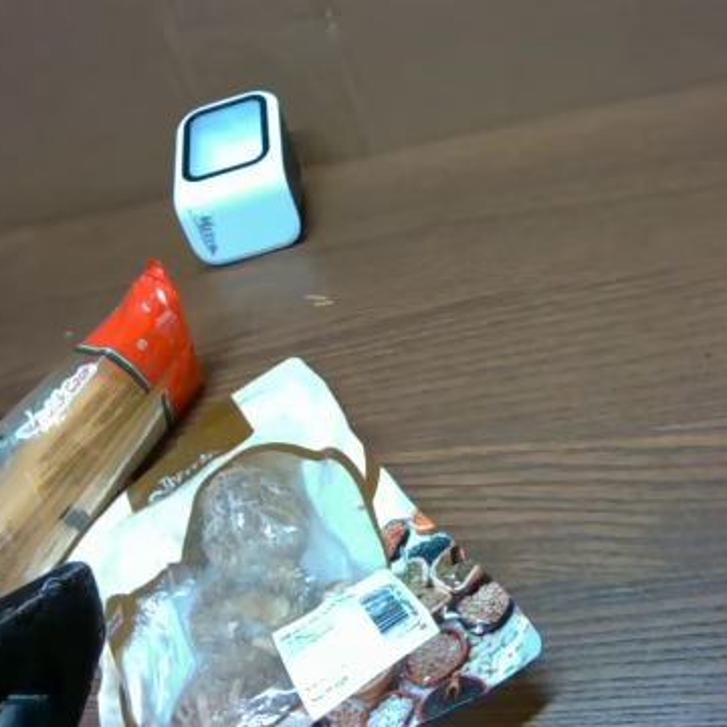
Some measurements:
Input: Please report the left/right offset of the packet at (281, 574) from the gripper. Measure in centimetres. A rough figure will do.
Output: 5 cm to the left
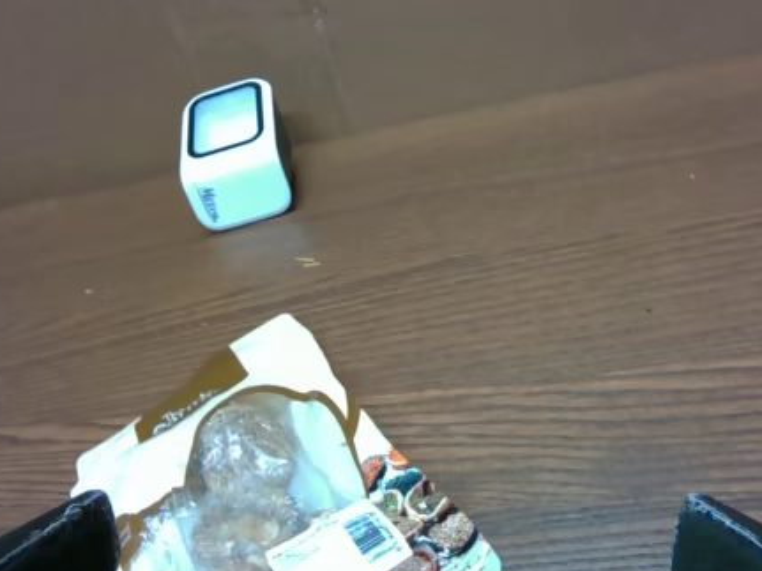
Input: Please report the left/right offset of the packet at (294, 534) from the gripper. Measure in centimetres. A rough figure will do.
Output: 4 cm to the left
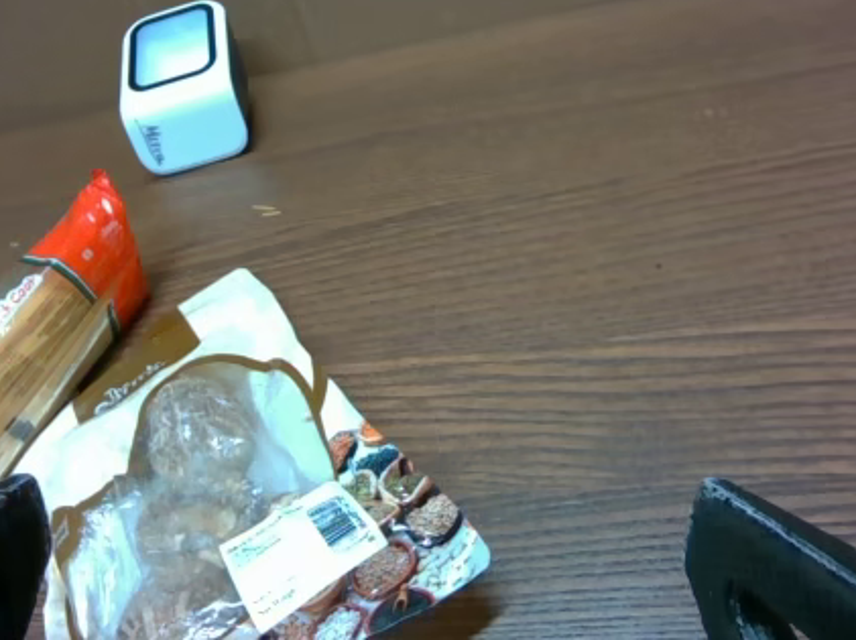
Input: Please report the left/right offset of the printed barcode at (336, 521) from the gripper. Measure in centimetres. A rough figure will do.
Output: 1 cm to the left
